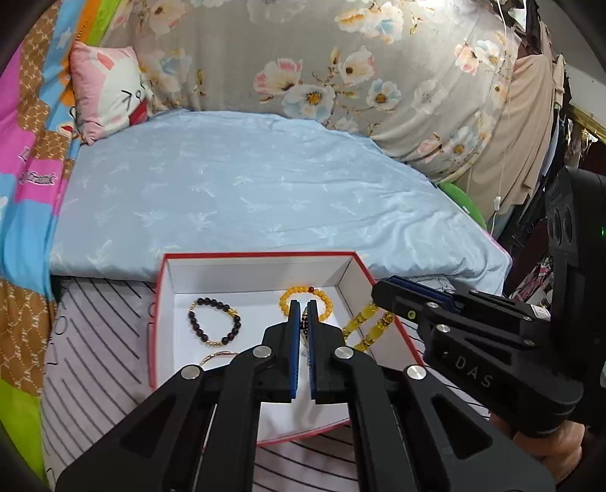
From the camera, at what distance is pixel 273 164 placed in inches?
21.17

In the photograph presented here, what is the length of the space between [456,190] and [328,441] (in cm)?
116.7

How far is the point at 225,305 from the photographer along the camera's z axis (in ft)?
0.81

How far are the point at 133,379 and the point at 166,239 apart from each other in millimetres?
172

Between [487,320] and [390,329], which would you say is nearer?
[487,320]

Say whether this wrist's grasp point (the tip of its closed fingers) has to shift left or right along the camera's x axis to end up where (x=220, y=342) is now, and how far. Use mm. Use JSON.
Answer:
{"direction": "left", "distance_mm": 85}

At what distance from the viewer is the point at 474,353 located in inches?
2.52

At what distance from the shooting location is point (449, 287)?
41.1 centimetres

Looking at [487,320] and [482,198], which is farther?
[482,198]

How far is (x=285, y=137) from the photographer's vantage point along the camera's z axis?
762mm

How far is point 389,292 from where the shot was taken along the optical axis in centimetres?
14.3

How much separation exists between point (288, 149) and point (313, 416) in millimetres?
673

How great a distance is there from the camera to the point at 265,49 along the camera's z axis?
2.077 feet

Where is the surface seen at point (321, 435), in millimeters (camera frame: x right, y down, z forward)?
(17, 179, 165)

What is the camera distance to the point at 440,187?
1.00 metres

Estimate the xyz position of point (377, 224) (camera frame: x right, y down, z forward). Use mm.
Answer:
(144, -41, 437)

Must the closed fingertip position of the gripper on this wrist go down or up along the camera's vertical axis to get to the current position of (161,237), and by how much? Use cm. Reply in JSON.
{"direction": "up", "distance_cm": 4.5}

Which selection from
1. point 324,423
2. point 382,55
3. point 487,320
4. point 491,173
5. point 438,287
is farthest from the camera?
point 491,173

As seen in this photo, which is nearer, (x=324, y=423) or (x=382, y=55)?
(x=324, y=423)

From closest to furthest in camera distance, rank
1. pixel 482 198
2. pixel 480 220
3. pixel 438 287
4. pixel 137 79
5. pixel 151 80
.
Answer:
pixel 438 287, pixel 137 79, pixel 151 80, pixel 480 220, pixel 482 198

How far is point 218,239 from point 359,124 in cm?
96.9

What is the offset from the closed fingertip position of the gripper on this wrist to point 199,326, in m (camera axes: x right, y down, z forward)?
(-0.111, 0.051, 0.090)

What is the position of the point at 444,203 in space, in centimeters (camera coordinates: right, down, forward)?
(57.1, -17.3, 80.5)

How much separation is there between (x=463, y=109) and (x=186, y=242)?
125.8 cm

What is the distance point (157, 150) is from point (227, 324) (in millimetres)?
458

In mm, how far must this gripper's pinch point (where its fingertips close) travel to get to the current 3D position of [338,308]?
181

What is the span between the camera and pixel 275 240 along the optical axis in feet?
1.05
